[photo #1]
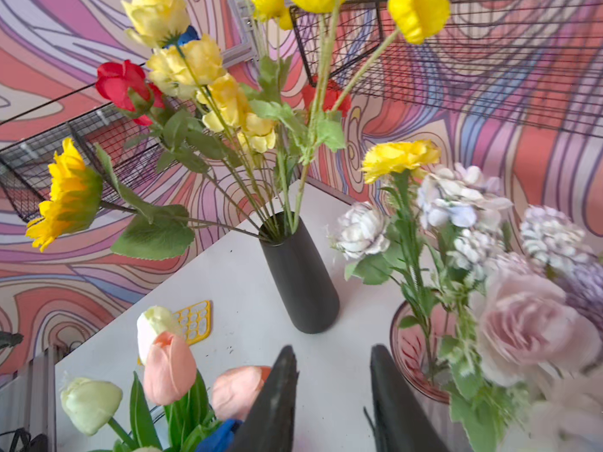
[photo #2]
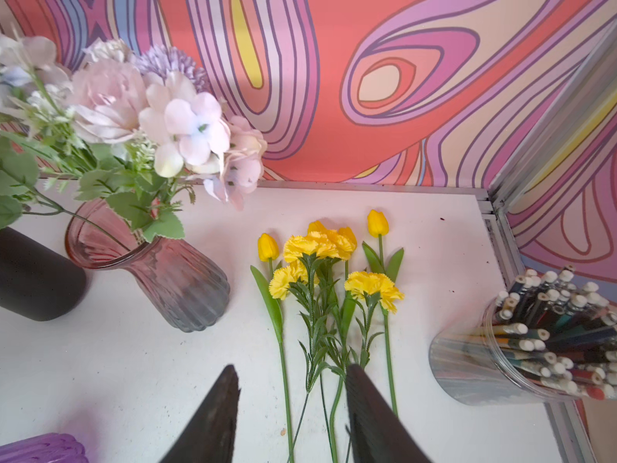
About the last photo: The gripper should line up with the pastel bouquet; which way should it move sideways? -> left
